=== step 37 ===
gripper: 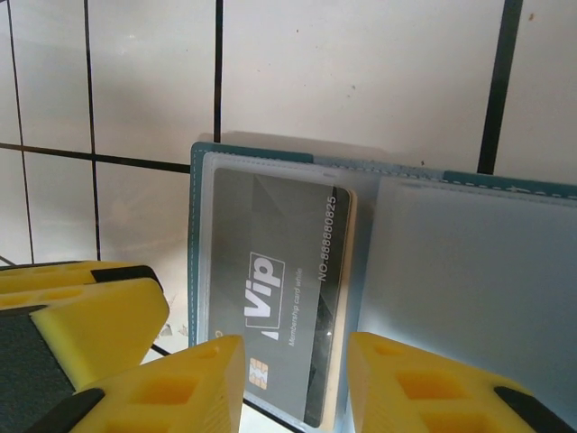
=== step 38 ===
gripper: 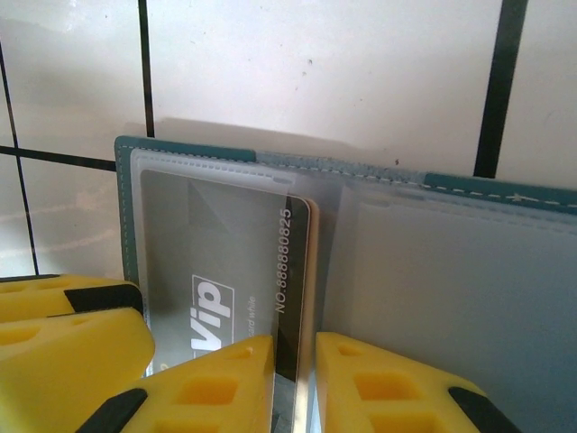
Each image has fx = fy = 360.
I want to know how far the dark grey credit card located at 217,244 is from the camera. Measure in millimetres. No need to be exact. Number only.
93
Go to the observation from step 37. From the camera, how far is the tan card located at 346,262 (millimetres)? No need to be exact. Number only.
109
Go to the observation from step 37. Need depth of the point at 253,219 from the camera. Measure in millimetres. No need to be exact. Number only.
126
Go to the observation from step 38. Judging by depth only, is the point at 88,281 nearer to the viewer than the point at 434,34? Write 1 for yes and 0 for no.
0
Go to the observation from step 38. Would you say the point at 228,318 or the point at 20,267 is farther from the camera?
point at 20,267
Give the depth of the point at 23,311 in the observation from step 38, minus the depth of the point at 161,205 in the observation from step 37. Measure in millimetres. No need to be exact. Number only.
-66
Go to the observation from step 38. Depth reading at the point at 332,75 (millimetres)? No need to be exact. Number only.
81
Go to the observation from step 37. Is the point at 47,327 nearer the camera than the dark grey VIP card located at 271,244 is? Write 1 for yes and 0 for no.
1
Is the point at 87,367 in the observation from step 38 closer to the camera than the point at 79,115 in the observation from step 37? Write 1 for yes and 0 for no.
1
